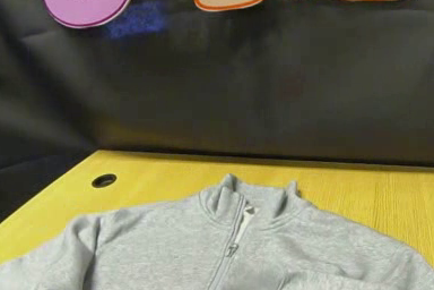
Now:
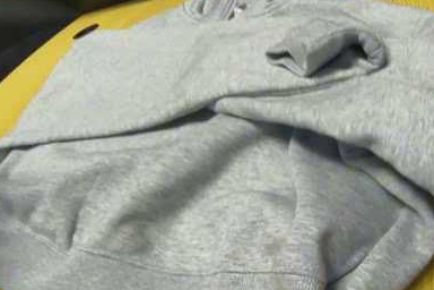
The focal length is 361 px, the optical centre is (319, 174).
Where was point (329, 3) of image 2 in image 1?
[323, 228]
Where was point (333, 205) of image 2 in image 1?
out of view
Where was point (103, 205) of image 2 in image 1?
out of view
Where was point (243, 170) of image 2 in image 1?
out of view
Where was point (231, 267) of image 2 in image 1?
out of view
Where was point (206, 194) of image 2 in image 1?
out of view
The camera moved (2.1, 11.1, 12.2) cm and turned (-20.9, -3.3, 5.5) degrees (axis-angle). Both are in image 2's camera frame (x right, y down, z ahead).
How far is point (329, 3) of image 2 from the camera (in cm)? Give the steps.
Match in image 1: (323, 228)
Lens distortion: too large to triangulate
Estimated depth ≈ 35.3 cm
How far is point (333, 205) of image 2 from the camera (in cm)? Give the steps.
Match in image 1: out of view, so can't triangulate
Estimated depth ≈ 17.1 cm
